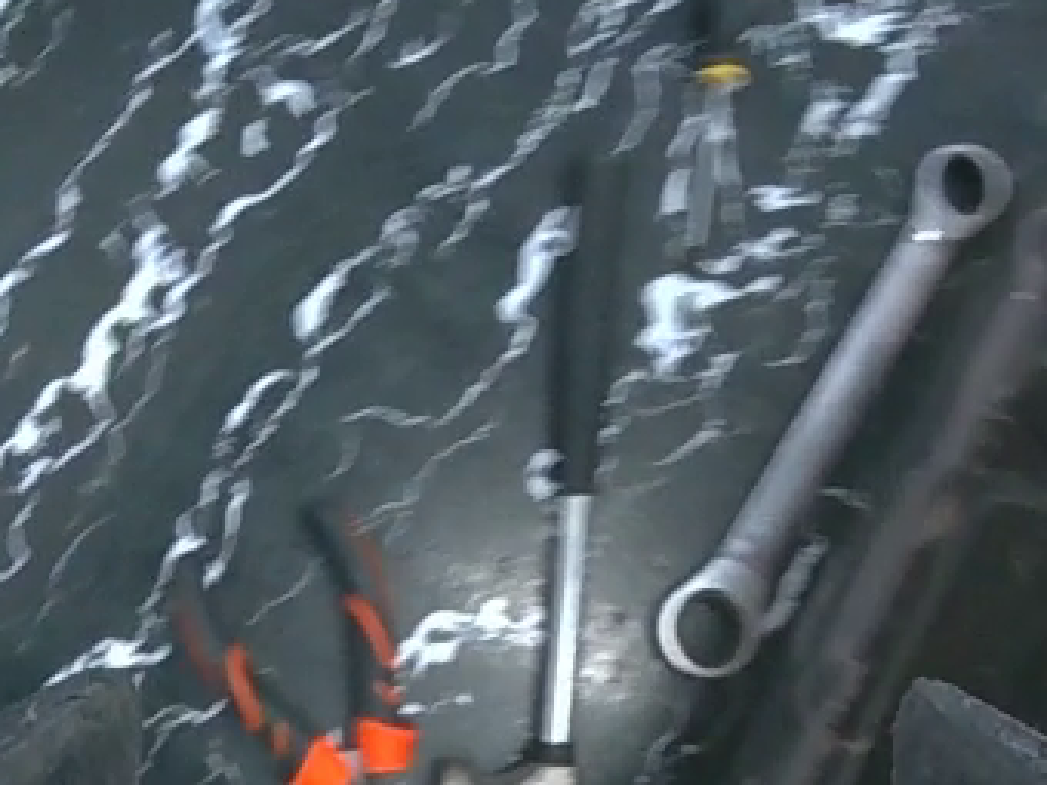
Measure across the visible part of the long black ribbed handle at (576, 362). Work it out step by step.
Actual size ≈ 12.5 cm
Endpoints: (560, 489), (604, 157)
Apparent size = √((604 - 560)² + (489 - 157)²) = 335 px
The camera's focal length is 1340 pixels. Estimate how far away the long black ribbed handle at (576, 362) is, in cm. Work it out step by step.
Depth = focal length × actual size / apparent size = 1340 × 12.5 / 335 = 50.0 cm
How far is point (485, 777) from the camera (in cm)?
45.9
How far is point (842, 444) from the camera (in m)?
0.492
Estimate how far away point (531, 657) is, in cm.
47.1
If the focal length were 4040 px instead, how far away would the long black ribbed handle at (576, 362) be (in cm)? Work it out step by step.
Depth = focal length × actual size / apparent size = 4040 × 12.5 / 335 = 150.7 cm
